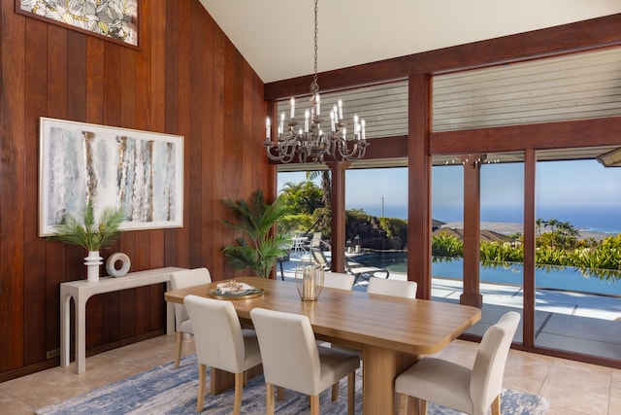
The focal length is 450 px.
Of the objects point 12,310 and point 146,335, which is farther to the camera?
point 146,335

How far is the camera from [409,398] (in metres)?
2.64

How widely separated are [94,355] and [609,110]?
507cm

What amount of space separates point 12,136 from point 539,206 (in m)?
4.62

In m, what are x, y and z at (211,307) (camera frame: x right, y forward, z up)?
(-0.60, 2.70, -0.61)

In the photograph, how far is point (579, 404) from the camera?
3.11 m

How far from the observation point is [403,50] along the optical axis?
15.5 ft

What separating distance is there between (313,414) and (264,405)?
67 centimetres

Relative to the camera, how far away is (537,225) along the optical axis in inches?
165

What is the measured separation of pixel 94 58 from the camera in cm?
411

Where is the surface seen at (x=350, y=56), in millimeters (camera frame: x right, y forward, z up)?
(459, 5078, 1715)

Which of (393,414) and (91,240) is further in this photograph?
(91,240)

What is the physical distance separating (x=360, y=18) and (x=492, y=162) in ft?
6.55

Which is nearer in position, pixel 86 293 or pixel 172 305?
pixel 86 293

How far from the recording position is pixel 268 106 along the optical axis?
19.8ft

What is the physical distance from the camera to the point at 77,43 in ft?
13.0

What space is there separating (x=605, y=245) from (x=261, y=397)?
322 cm

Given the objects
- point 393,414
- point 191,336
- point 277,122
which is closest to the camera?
point 393,414

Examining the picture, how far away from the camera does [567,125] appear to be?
13.0ft

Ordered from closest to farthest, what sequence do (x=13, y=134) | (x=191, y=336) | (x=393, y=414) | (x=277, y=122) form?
1. (x=393, y=414)
2. (x=13, y=134)
3. (x=191, y=336)
4. (x=277, y=122)

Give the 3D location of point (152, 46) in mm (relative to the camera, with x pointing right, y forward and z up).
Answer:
(-1639, 4629, 1675)

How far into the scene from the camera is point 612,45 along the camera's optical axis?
379cm

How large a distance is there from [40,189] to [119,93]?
1190 millimetres
